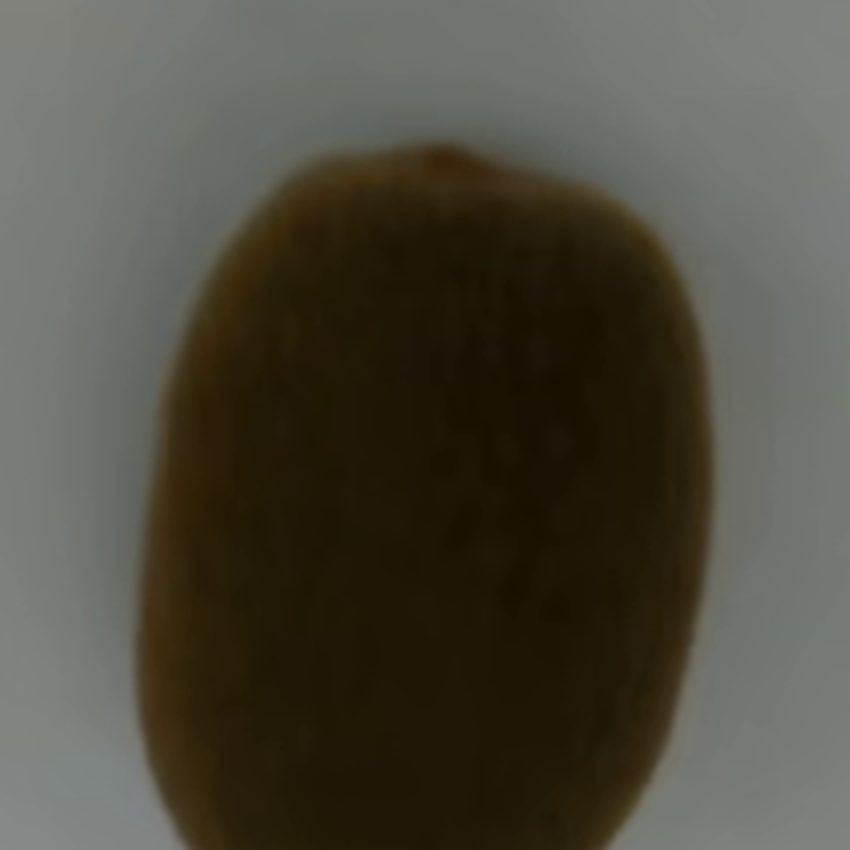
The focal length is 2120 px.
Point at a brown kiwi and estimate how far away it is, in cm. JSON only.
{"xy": [428, 536], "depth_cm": 20.3}
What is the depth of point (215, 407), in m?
0.20
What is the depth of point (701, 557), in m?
0.23
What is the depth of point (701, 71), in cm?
23.9
